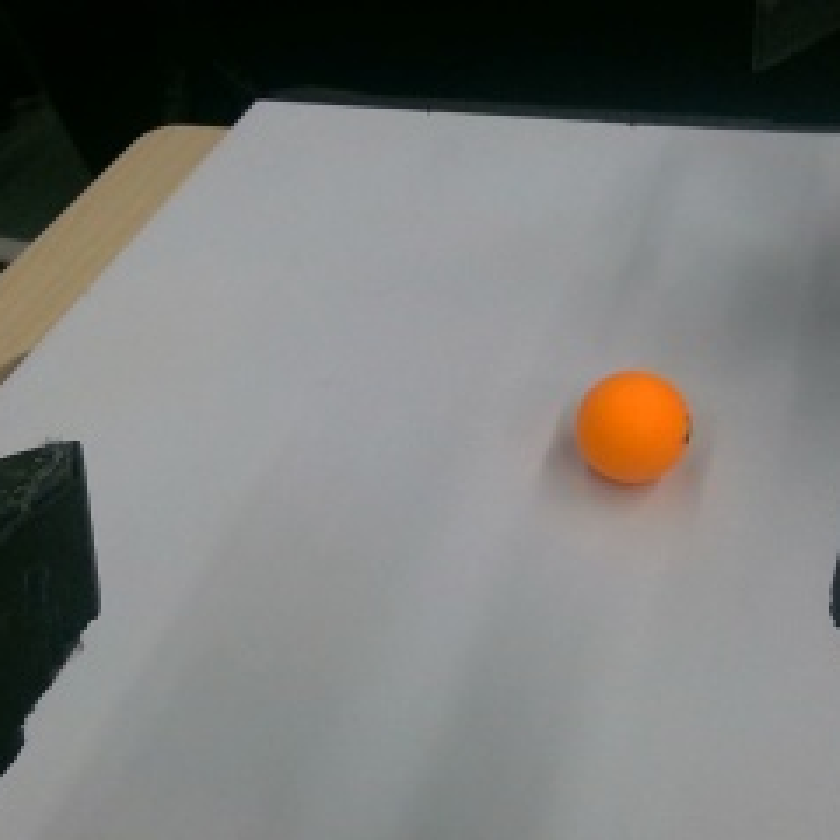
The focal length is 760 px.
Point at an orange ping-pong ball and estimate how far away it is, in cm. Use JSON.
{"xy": [635, 411], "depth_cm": 25.9}
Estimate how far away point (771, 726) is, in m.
0.226
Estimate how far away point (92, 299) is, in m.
0.409
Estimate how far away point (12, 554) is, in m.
0.068
